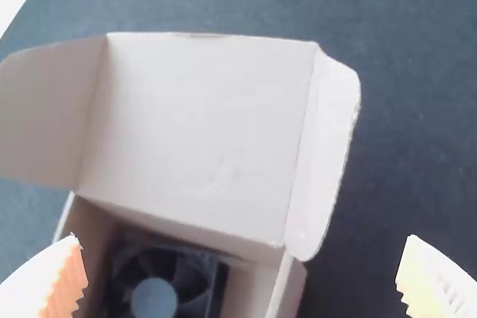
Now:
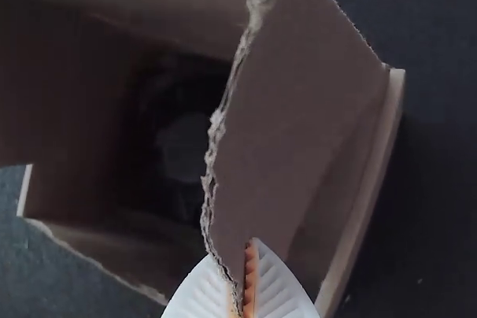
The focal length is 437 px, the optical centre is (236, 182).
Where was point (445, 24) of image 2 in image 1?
[343, 206]
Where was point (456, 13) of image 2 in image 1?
[354, 195]
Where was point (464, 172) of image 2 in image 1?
[355, 316]
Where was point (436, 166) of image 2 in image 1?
[333, 314]
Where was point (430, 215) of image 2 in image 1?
out of view
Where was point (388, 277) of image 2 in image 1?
out of view
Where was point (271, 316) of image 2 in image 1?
out of view
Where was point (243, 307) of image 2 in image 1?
out of view
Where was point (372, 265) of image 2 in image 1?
out of view
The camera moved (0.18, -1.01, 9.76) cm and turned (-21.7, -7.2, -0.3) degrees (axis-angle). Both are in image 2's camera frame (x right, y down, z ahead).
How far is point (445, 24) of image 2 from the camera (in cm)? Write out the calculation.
Same point in image 1: (343, 206)
Lens distortion: too large to triangulate
Depth by eye ≈ 22.4 cm
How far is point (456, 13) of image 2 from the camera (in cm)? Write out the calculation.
Same point in image 1: (354, 195)
Lens distortion: too large to triangulate
Depth by eye ≈ 22.0 cm
